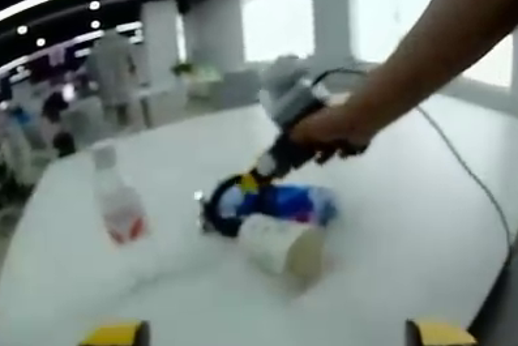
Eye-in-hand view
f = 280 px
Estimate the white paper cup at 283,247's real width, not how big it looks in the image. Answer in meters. Probably around 0.060 m.
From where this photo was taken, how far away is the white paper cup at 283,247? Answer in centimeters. I'd say 28.3 cm.
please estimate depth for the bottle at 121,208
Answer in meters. About 0.271 m from the camera.
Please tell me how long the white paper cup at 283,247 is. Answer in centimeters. Approximately 10.3 cm.
